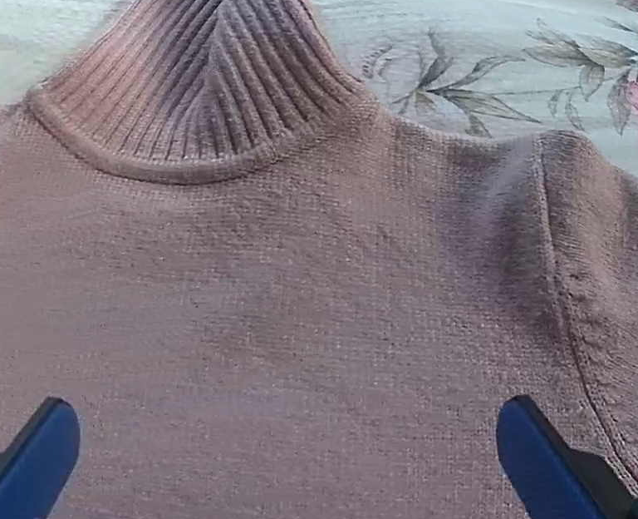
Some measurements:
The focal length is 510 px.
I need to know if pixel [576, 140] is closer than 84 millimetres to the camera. no
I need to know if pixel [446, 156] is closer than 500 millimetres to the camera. yes
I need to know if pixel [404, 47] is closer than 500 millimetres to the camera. yes
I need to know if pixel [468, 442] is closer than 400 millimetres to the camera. yes
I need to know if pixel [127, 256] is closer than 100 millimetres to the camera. no
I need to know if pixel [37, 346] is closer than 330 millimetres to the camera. yes
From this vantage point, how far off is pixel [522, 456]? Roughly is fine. The photo places pixel [522, 456] at a depth of 102 millimetres.
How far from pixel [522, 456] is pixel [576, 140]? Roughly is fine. Measured in 3D, the distance from pixel [576, 140] to pixel [522, 456] is 155 millimetres.
